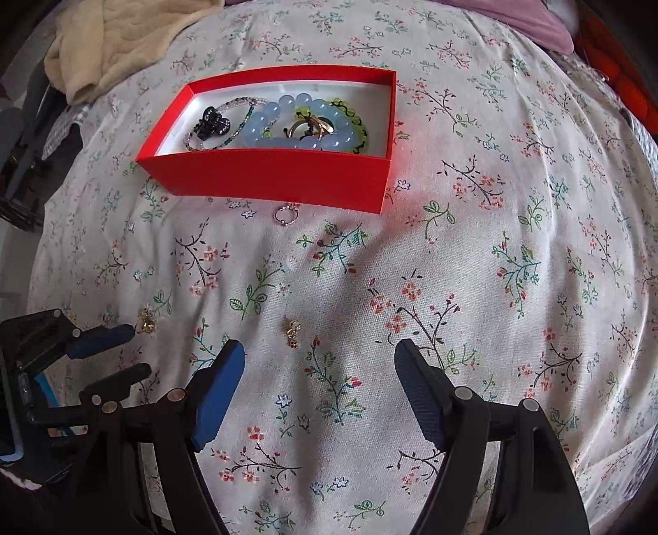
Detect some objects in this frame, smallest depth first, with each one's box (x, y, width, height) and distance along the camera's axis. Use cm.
- gold ring: [286, 116, 48, 24]; 12.7 cm
- red box: [136, 65, 260, 149]; 13.4 cm
- thin beaded bracelet: [183, 97, 93, 54]; 14.3 cm
- black hair clip: [193, 106, 38, 35]; 14.5 cm
- gold earring: [286, 320, 16, 29]; 15.1 cm
- gold earring: [136, 308, 19, 26]; 16.4 cm

